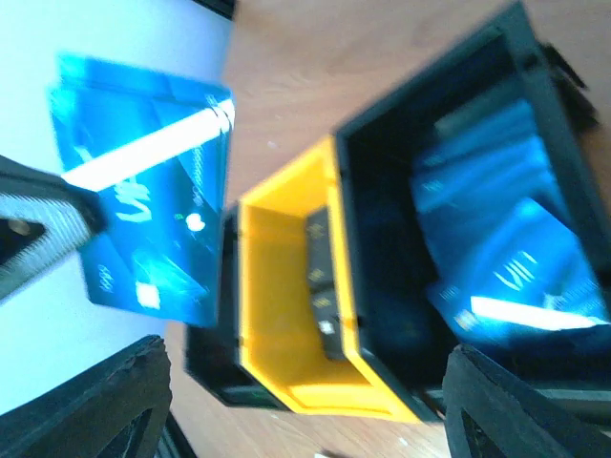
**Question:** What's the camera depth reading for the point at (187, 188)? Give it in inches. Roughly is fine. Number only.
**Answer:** 5

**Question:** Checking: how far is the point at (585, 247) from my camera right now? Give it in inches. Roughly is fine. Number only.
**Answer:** 5

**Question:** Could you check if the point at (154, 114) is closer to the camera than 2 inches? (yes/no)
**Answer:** No

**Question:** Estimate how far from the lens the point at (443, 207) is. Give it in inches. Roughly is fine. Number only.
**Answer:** 9

